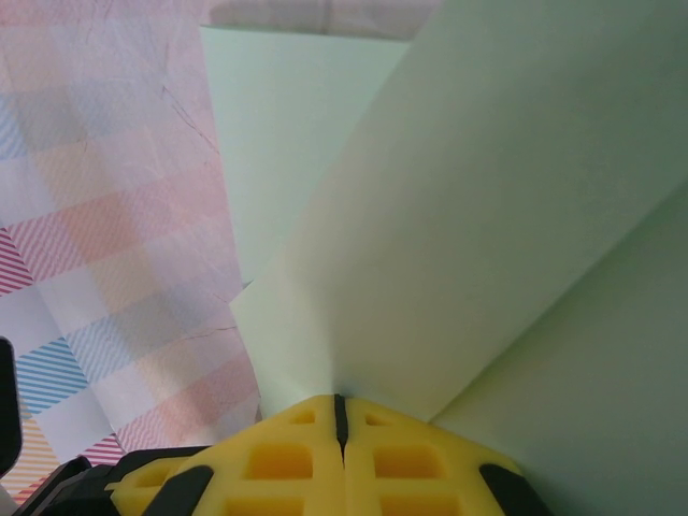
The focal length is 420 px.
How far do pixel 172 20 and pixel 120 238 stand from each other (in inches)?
4.38

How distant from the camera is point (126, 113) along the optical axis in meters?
0.115

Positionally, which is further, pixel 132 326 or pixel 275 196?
pixel 132 326

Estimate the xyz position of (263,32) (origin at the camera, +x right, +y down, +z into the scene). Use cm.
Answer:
(-1.2, -3.5, 6.5)

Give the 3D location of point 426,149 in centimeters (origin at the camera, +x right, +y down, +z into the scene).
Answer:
(1.1, -1.4, 5.3)

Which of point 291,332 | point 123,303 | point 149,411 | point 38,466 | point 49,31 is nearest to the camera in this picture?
point 291,332

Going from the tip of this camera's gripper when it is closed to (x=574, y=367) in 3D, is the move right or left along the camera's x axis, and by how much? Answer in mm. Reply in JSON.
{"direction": "right", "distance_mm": 27}

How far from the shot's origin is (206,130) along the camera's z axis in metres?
0.089

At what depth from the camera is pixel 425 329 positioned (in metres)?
0.066

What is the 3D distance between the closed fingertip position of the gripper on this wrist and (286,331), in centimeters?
2.3

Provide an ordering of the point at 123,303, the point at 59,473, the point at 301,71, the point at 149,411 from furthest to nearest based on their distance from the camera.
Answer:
the point at 149,411 → the point at 123,303 → the point at 59,473 → the point at 301,71

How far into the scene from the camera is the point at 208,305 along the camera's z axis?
0.130 metres

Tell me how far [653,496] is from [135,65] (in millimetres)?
123

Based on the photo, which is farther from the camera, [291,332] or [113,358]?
[113,358]

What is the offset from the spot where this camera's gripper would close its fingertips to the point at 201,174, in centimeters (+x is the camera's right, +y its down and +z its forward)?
(-3.4, -5.5, 0.5)

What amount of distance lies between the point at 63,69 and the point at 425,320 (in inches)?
5.68

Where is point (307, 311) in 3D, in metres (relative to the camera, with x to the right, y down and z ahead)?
(-0.006, 0.011, 0.087)

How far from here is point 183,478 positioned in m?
0.060

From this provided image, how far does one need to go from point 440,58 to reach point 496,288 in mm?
28

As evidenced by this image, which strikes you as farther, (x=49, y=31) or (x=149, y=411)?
(x=149, y=411)

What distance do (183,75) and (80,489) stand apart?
0.138 m

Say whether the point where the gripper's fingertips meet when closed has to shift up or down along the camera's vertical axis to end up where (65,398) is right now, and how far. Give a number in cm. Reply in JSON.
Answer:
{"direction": "down", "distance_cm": 16.4}

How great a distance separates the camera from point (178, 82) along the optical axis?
0.291ft

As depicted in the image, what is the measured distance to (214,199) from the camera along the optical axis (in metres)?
0.099

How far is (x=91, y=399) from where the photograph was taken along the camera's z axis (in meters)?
0.611

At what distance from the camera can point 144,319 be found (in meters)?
0.198

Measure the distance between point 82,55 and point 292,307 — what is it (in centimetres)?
9.9
